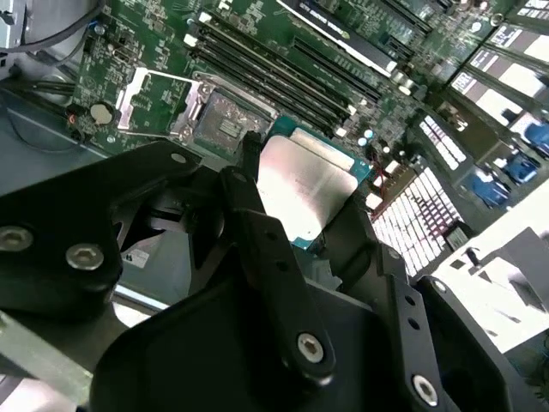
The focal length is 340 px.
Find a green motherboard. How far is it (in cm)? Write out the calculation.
Pixel: (262, 64)
Edge pixels: (79, 79), (449, 79)
Apparent span = 449 − 79 = 370 px
Physical span ≈ 33.0 cm
Distance from the camera = focal length × physical span ÷ apparent span = 340 × 33.0 ÷ 370 = 30.3 cm
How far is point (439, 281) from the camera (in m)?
0.115
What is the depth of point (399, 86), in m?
0.233
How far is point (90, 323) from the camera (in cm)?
6.2
